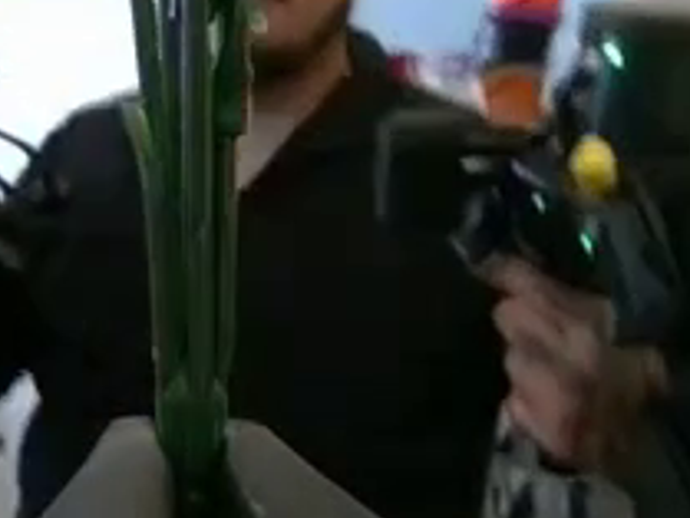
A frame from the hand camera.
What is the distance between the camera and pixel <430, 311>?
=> Pixel <430, 311> sits about 81.2 cm away.
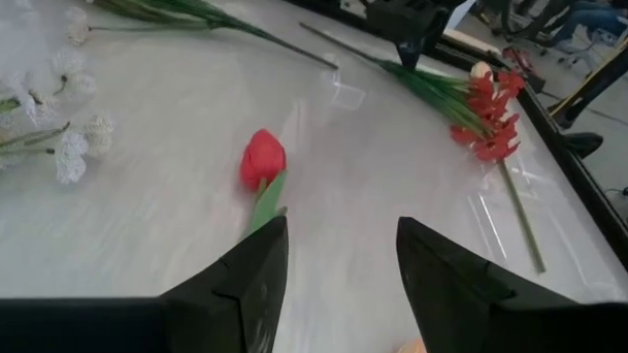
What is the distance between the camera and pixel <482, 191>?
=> Pixel <482, 191> sits about 34.8 cm away.
